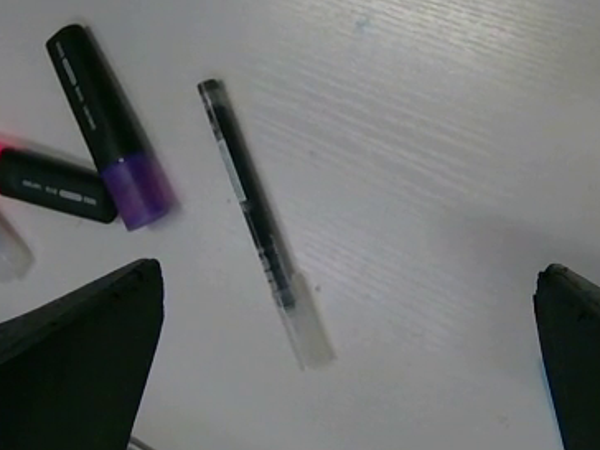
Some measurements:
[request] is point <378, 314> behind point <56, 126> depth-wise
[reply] No
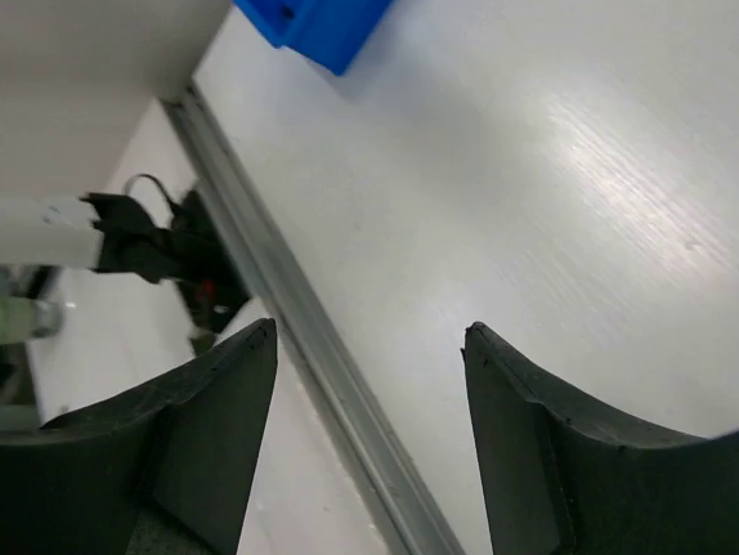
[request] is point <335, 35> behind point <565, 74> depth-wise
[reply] Yes
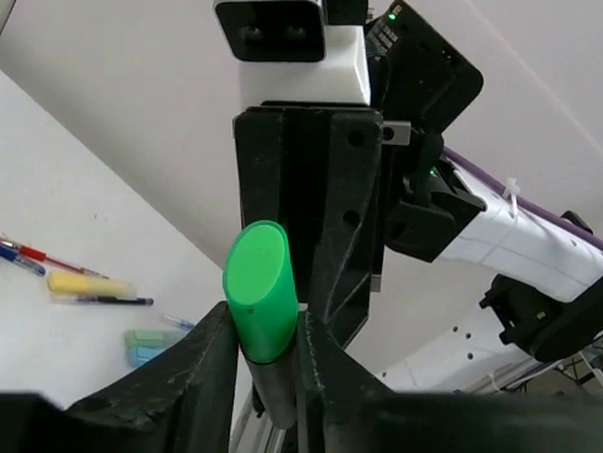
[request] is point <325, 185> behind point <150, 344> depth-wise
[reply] No
